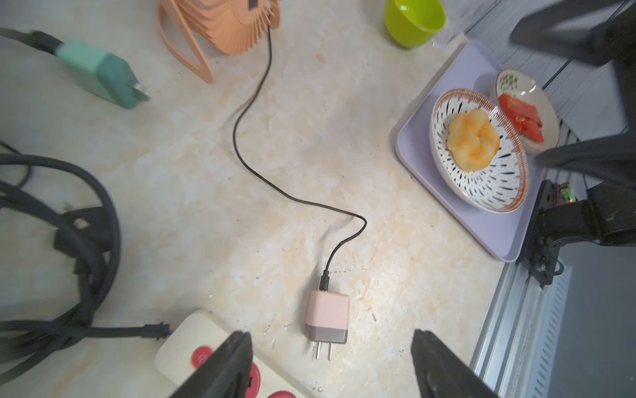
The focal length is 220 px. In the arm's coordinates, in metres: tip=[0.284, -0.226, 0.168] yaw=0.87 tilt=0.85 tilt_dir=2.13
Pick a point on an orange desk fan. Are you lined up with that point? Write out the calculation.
Orange desk fan: at (233, 22)
Where the gripper would land if lowered vertically: (277, 308)
Offset right in the image ~ -0.069 m
Offset up in the image ~ 0.249 m
Image right, in the arm's axes = (cos(yaw), sin(yaw)) = (cos(0.87), sin(0.87)) = (0.645, 0.764)
Image up, in the arm's axes = (-sin(yaw), cos(yaw)) = (-0.764, 0.645)
Move = offset right * image right + offset up * image up = -0.069 * (0.645, 0.764) + 0.249 * (-0.764, 0.645) = (-0.235, 0.108) m
Target = tip + move = (0.284, -0.226) + (-0.235, 0.108) = (0.049, -0.118) m
Distance to move = sqrt((-0.235)**2 + 0.108**2) = 0.259 m
Lined up (within 0.02 m)? 0.259 >= 0.02, so no
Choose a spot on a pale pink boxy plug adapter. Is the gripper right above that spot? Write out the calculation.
Pale pink boxy plug adapter: at (328, 312)
Where the gripper would land if lowered vertically: (277, 308)
Offset right in the image ~ 0.049 m
Offset up in the image ~ -0.003 m
Image right, in the arm's axes = (cos(yaw), sin(yaw)) = (cos(0.87), sin(0.87)) = (0.645, 0.764)
Image up, in the arm's axes = (-sin(yaw), cos(yaw)) = (-0.764, 0.645)
Move = offset right * image right + offset up * image up = 0.049 * (0.645, 0.764) + (-0.003) * (-0.764, 0.645) = (0.034, 0.036) m
Target = tip + move = (0.284, -0.226) + (0.034, 0.036) = (0.318, -0.190) m
Distance to move = sqrt(0.034**2 + 0.036**2) = 0.050 m
Lined up (within 0.02 m)? 0.050 >= 0.02, so no
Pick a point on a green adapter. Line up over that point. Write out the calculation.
Green adapter: at (102, 73)
Where the gripper would land if lowered vertically: (277, 308)
Offset right in the image ~ -0.167 m
Offset up in the image ~ 0.185 m
Image right, in the arm's axes = (cos(yaw), sin(yaw)) = (cos(0.87), sin(0.87)) = (0.645, 0.764)
Image up, in the arm's axes = (-sin(yaw), cos(yaw)) = (-0.764, 0.645)
Move = offset right * image right + offset up * image up = -0.167 * (0.645, 0.764) + 0.185 * (-0.764, 0.645) = (-0.249, -0.008) m
Target = tip + move = (0.284, -0.226) + (-0.249, -0.008) = (0.035, -0.234) m
Distance to move = sqrt((-0.249)**2 + (-0.008)**2) = 0.249 m
Lined up to begin with (within 0.02 m)? 0.249 >= 0.02, so no
